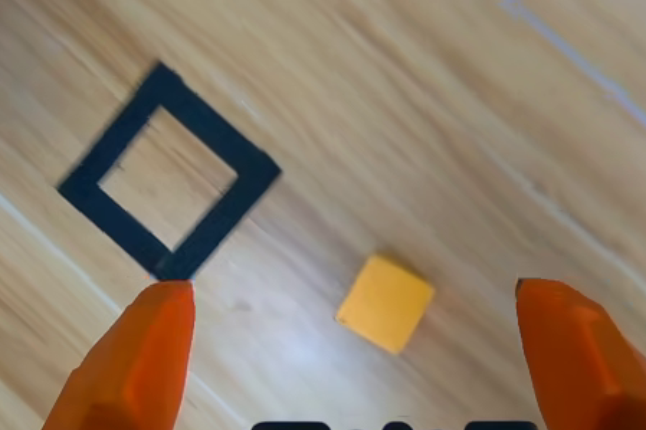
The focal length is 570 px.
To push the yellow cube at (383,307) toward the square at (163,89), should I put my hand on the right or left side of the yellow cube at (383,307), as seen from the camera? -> Right
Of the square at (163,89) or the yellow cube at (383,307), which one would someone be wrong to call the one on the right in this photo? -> The square
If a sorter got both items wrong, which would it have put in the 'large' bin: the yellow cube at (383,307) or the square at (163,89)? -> The yellow cube
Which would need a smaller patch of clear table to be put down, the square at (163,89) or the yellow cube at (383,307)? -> The yellow cube
